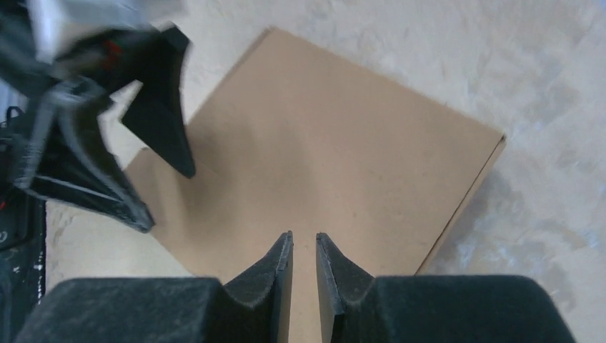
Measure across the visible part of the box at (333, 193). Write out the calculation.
Real size ~ 25.9 cm
Edge pixels: (204, 103), (429, 261)
Size in pixels = sqrt((429 - 204)**2 + (261 - 103)**2) = 275 px
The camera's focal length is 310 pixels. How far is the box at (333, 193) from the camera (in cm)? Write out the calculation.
Distance from the camera = focal length * real size / size in pixels = 310 * 25.9 / 275 = 29.2 cm
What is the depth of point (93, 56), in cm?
17.5
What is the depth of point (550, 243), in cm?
26.9
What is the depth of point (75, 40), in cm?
16.4
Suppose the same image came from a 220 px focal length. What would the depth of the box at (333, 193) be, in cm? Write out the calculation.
Distance from the camera = focal length * real size / size in pixels = 220 * 25.9 / 275 = 20.7 cm
